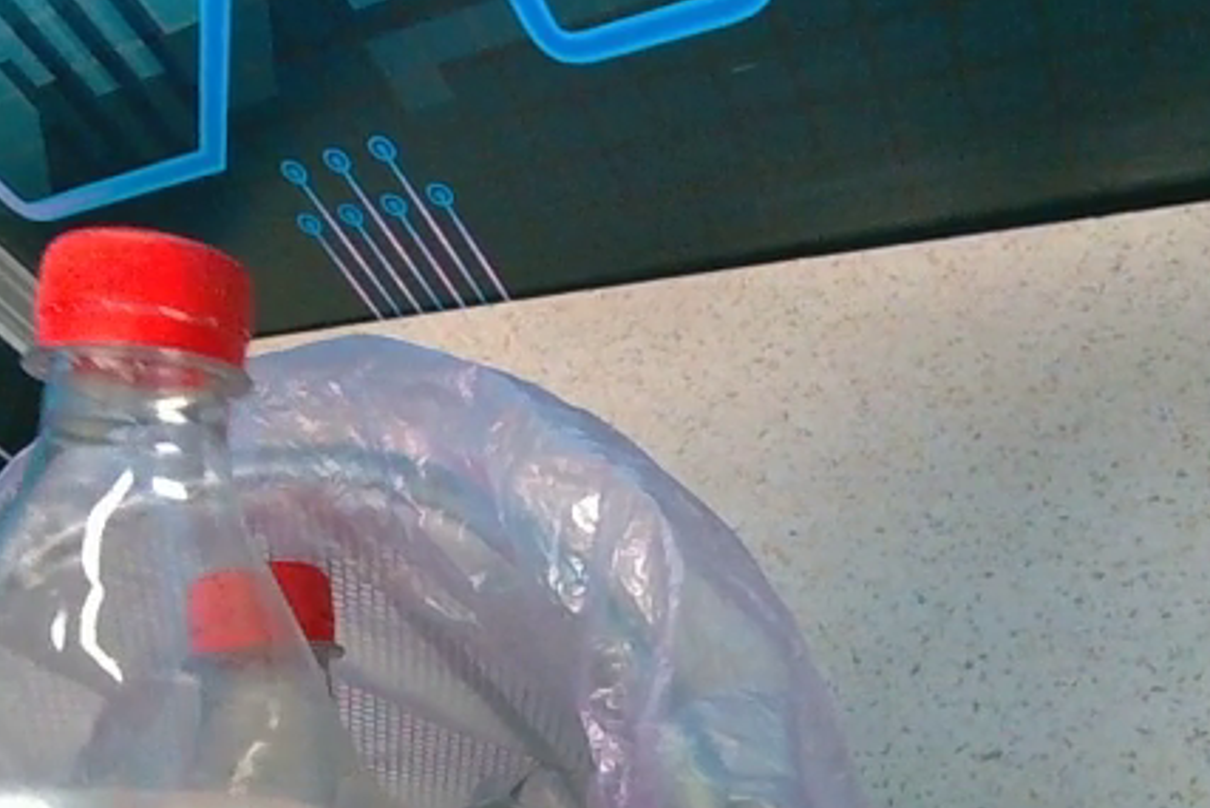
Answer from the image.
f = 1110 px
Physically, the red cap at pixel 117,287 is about 3 centimeters in length.
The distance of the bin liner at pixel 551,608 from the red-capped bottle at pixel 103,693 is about 6 centimeters.
